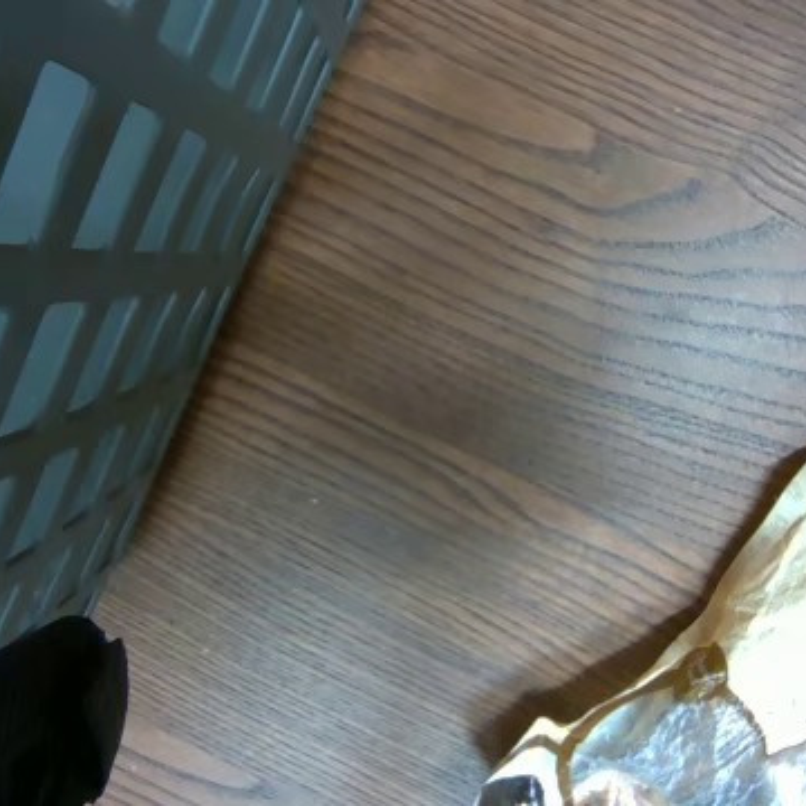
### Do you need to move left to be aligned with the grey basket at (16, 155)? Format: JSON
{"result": true}

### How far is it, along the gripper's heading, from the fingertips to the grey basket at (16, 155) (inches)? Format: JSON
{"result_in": 1.1}

